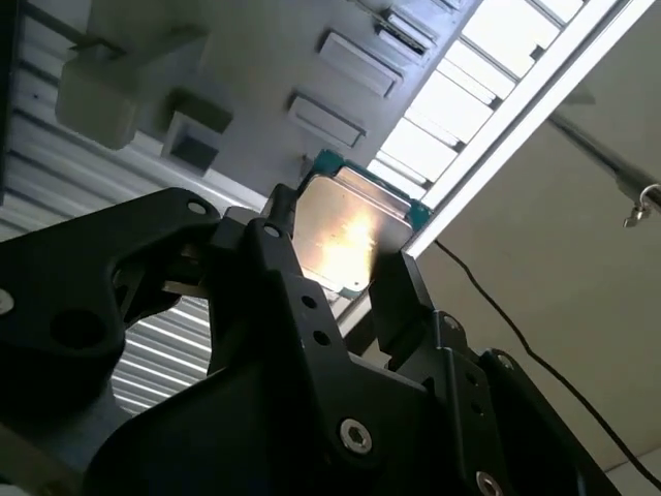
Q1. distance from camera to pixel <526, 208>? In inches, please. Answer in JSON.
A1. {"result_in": 50.2}

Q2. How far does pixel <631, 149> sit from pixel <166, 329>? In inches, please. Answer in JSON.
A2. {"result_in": 52.4}

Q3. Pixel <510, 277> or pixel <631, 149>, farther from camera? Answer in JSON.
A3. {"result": "pixel <510, 277>"}

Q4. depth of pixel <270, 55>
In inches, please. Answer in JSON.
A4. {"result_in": 11.0}

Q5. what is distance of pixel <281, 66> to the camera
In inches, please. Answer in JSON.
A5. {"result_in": 11.2}

